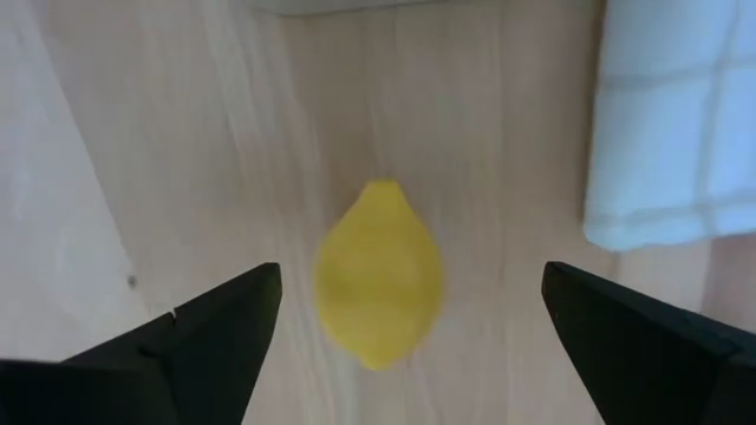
The small round yellow fruit near x=378, y=274 is located 0.013 metres from the end effector's fingertips.
